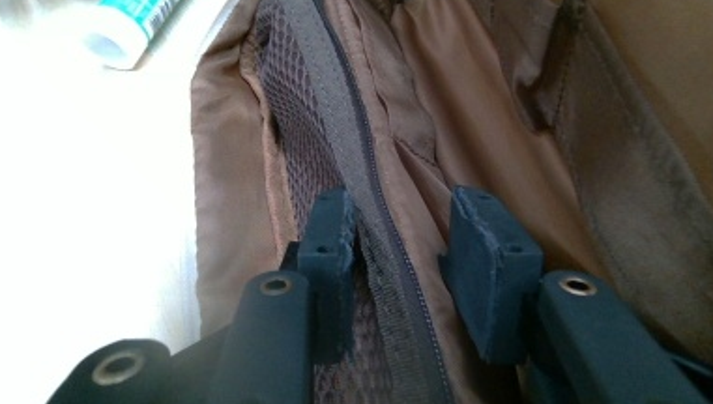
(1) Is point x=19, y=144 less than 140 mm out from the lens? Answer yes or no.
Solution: No
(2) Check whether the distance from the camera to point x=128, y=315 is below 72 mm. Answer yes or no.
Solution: No
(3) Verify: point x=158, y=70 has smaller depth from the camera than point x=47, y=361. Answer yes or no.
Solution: No
